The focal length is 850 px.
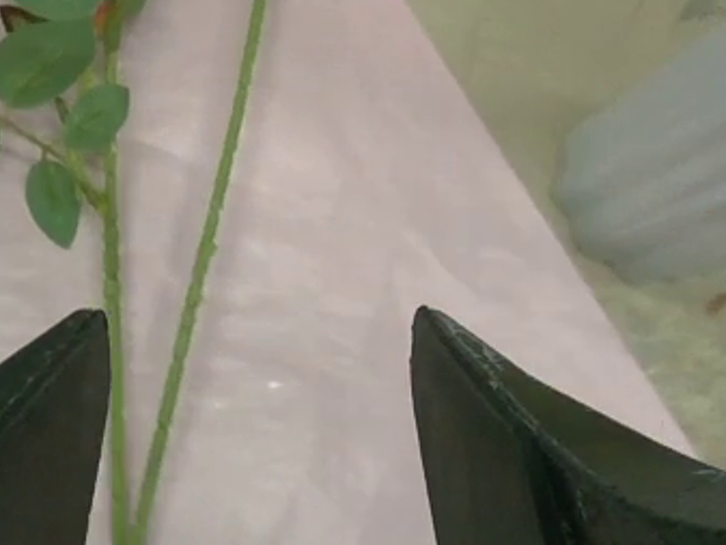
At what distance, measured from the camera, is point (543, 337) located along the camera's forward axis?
1.147ft

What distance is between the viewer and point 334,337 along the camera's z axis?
0.323 metres

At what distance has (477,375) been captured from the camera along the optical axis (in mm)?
112

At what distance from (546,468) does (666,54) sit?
0.366 meters

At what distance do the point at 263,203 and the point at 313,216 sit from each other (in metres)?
0.020

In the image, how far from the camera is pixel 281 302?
0.319 metres

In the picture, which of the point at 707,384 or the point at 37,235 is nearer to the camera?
the point at 37,235

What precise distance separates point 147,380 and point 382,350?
8.9 centimetres

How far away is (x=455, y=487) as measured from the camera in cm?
12.0

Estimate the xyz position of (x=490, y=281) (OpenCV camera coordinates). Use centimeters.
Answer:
(5.0, 0.3, 34.8)

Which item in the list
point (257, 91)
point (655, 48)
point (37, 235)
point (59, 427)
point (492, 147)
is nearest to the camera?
point (59, 427)

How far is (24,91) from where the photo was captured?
0.898 feet

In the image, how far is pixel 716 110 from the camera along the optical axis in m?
0.282

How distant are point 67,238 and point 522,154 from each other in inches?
7.54

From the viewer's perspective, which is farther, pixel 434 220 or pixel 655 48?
pixel 655 48

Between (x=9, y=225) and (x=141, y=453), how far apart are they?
0.094m

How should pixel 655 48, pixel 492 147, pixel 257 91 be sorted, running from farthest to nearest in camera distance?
pixel 655 48, pixel 492 147, pixel 257 91

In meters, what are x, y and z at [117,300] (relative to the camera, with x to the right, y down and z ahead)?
(-0.088, 0.010, 0.296)

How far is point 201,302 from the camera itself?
0.309 metres

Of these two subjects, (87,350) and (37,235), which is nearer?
(87,350)

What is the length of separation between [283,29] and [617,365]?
193 millimetres

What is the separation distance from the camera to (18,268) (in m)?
0.289

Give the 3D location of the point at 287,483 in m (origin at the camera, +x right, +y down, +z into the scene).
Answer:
(-0.027, 0.075, 0.305)
